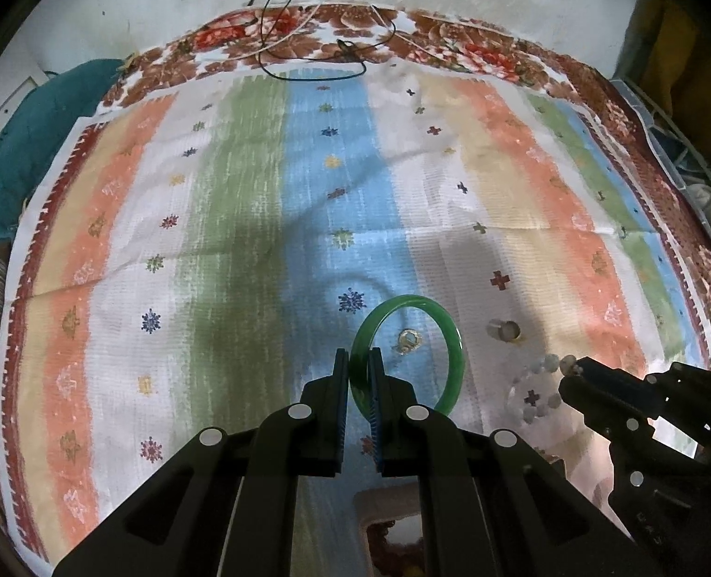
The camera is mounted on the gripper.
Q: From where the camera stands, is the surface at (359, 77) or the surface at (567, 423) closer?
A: the surface at (567, 423)
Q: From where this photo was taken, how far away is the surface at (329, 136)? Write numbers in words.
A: thirty-two centimetres
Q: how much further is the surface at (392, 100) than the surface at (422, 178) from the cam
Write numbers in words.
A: seven centimetres
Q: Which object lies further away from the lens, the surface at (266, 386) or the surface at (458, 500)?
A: the surface at (266, 386)
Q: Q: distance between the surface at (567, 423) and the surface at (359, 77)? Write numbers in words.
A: fifty-seven centimetres
